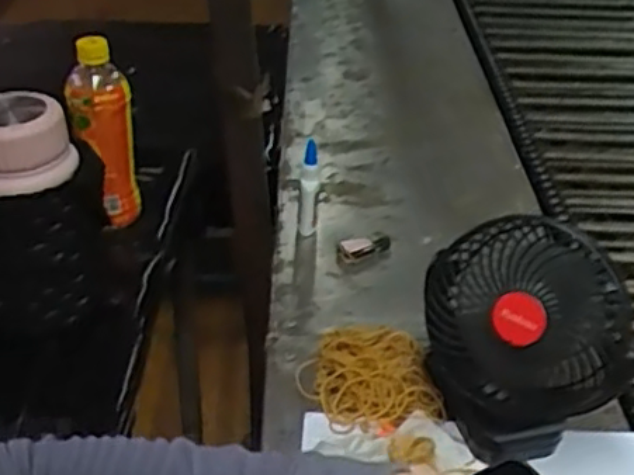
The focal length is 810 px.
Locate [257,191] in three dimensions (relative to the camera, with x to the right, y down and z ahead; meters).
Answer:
(-0.110, -0.085, 1.504)

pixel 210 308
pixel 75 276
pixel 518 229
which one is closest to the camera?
pixel 518 229

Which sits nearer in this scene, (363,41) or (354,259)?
(354,259)

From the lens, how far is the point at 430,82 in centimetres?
111.1

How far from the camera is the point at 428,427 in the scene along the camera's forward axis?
2.007ft

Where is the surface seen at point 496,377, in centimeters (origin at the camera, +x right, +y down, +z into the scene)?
(13.5, 10.5, 60.5)

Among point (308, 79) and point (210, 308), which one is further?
point (210, 308)

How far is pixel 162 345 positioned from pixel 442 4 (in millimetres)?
901

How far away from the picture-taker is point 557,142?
3.525ft

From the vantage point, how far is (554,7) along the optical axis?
4.739ft

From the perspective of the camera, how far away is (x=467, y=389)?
590mm

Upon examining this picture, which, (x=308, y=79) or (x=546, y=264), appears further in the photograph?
(x=308, y=79)

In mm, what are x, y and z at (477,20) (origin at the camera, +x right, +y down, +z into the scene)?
(271, -368, 1365)

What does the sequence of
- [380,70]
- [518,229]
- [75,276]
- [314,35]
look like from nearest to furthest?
[518,229] < [75,276] < [380,70] < [314,35]

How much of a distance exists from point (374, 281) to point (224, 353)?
0.939 meters

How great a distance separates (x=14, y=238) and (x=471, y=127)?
58.5 centimetres

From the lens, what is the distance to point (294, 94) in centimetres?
110.5

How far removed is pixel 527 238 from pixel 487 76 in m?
0.575

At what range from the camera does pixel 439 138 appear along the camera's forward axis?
1.019 meters

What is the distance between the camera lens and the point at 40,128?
2.131 ft

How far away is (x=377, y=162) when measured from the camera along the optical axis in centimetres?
98.2

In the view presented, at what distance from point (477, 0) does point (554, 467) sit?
99.6cm

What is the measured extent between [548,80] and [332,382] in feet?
2.466
